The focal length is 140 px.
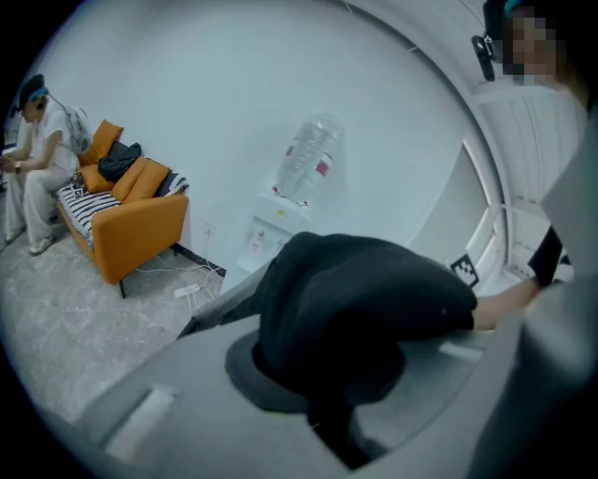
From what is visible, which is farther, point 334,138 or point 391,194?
point 391,194

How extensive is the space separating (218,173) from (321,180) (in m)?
0.72

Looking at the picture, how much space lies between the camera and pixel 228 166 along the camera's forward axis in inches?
33.28

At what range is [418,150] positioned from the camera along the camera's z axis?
87.0cm

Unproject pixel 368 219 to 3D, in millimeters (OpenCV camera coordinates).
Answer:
(525, -158, 1068)

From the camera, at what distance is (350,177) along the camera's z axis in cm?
93.5

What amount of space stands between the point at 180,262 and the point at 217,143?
1024 millimetres

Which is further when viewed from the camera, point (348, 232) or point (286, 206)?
point (348, 232)

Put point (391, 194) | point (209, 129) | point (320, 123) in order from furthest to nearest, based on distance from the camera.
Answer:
point (391, 194) > point (209, 129) > point (320, 123)

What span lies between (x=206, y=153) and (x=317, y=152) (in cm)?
79.5

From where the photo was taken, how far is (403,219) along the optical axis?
1.10 metres

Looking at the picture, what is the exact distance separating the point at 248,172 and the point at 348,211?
0.78 metres

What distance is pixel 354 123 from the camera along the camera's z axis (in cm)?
79.3

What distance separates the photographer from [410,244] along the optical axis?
122.1 centimetres

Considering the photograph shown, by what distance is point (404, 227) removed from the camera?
113.4 cm

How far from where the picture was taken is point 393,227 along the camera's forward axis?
1.12m

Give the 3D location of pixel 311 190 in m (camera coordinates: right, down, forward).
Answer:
(0.048, -0.278, 0.780)
